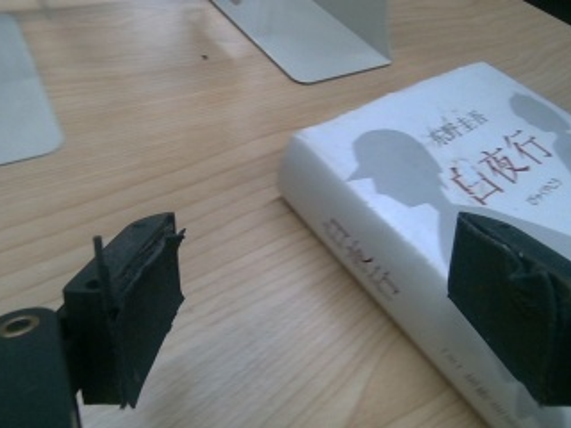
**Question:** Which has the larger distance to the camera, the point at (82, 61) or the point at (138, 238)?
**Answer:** the point at (82, 61)

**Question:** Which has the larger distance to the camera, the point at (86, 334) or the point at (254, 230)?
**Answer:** the point at (254, 230)

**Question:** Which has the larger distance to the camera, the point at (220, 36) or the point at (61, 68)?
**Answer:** the point at (220, 36)

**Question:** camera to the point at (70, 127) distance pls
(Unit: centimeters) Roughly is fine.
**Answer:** about 19 cm

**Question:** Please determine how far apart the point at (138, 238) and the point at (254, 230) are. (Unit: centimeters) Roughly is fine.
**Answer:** about 9 cm

